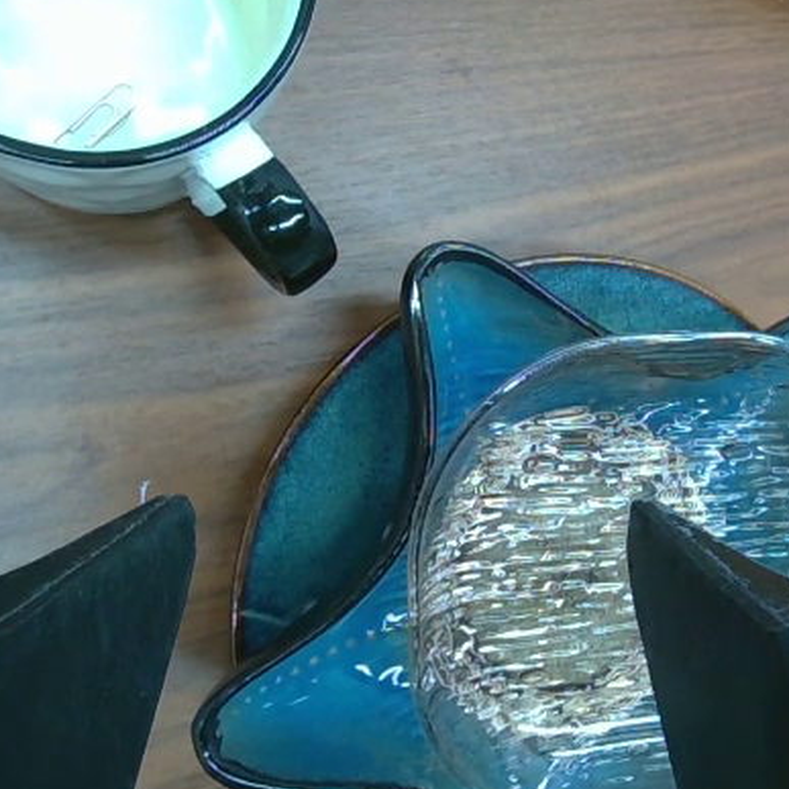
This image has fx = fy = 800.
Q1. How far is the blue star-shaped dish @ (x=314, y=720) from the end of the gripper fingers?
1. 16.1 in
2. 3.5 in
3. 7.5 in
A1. 2.

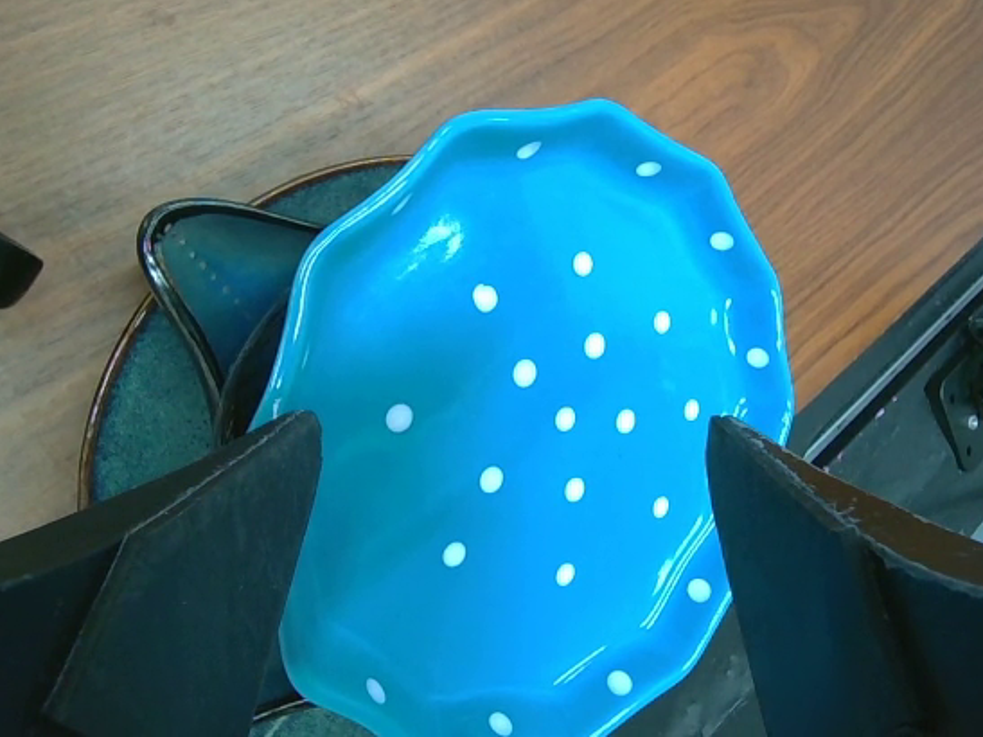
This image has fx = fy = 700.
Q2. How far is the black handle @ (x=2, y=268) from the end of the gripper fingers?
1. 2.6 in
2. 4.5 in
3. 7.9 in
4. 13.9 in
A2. 2.

